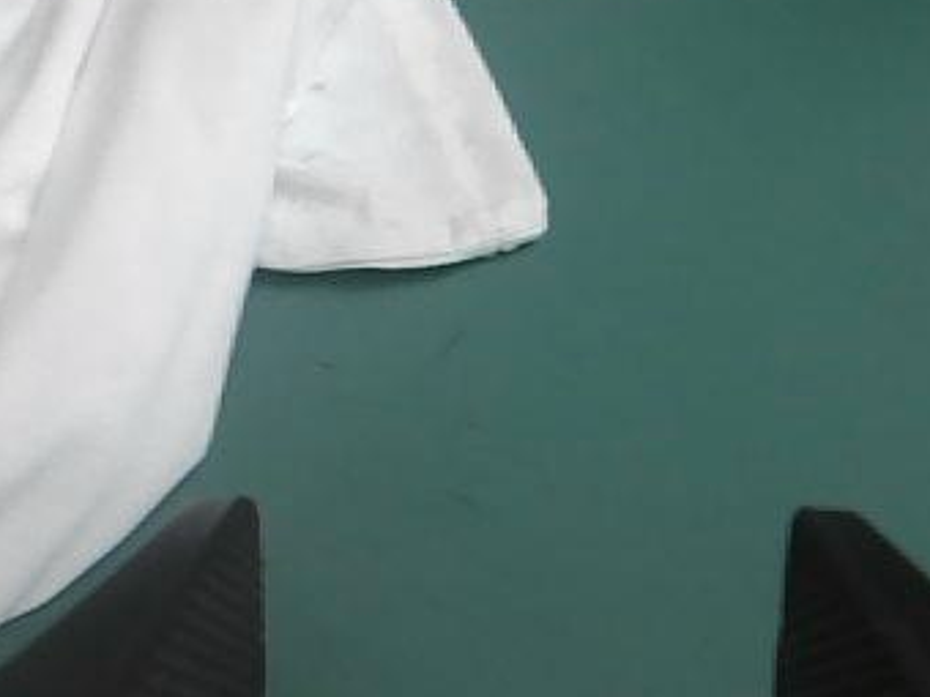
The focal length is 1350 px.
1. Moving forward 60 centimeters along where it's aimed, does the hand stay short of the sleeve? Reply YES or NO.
NO.
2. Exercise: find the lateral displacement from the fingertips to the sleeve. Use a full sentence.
The left-right offset of the sleeve with respect to the end effector is 2.9 centimeters to the left.
